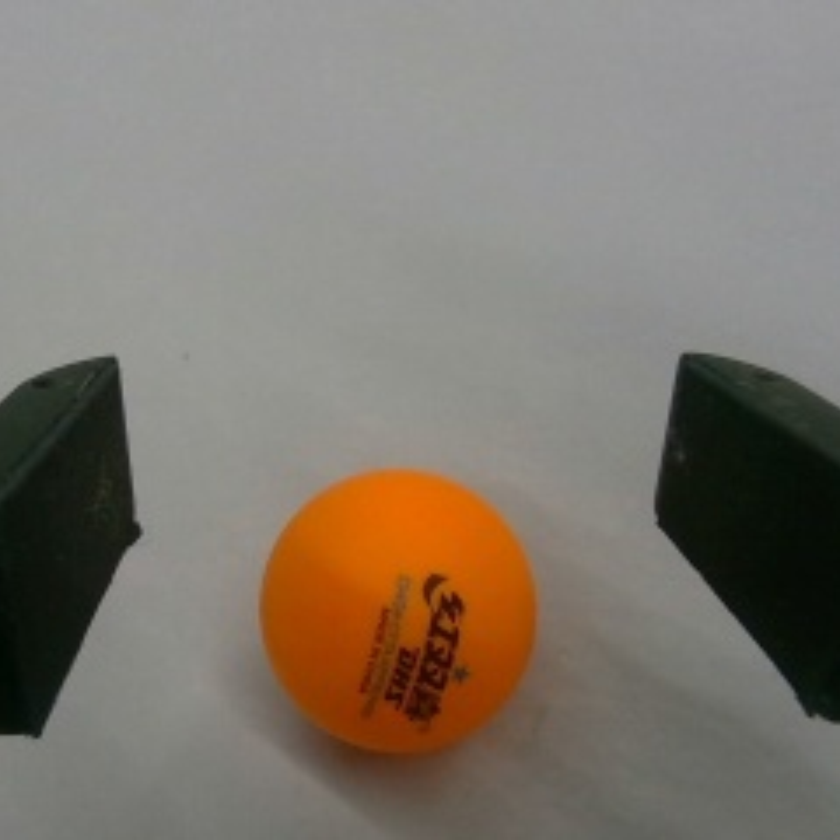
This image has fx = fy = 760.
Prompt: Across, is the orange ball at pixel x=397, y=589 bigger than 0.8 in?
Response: Yes

